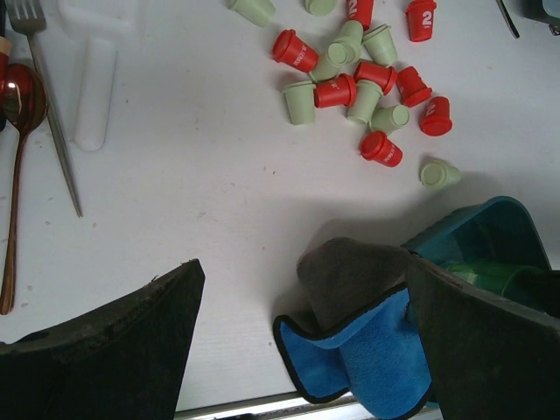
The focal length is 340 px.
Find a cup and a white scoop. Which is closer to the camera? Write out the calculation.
Cup: at (378, 41), depth ≈ 39.9 cm
White scoop: at (111, 25), depth ≈ 29.6 cm
Depths: 29.6 < 39.9
Closer: white scoop
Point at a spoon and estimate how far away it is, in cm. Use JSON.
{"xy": [24, 105], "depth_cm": 28.9}
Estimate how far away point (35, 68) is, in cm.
30.5
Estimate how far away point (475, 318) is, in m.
0.093
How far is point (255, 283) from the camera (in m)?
0.364
